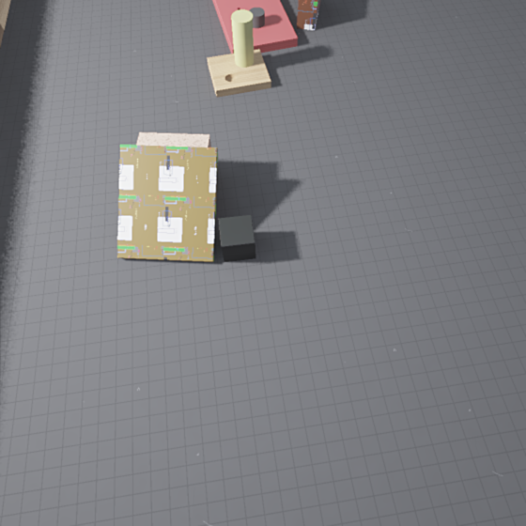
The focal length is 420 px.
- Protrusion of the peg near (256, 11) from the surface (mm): 19
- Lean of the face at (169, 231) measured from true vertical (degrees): 60
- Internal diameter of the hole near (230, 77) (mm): 17
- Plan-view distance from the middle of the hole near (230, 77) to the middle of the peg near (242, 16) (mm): 41
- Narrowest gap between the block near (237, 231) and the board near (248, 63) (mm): 232
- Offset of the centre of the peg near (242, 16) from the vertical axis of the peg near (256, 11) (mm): 88
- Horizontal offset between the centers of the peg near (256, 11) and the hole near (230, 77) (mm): 127
